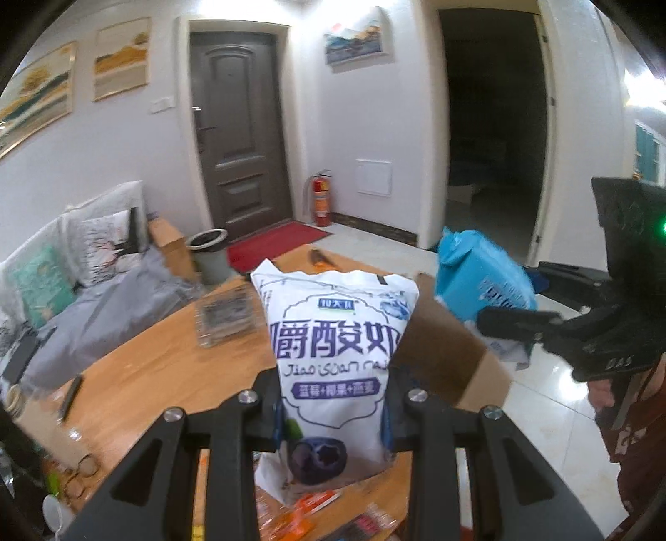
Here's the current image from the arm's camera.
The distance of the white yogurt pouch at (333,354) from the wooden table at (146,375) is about fifty-six centimetres.
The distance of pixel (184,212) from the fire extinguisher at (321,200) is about one hundred seventeen centimetres.
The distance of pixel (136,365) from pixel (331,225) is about two hundred eight centimetres.
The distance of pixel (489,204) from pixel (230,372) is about three hundred thirty-five centimetres.
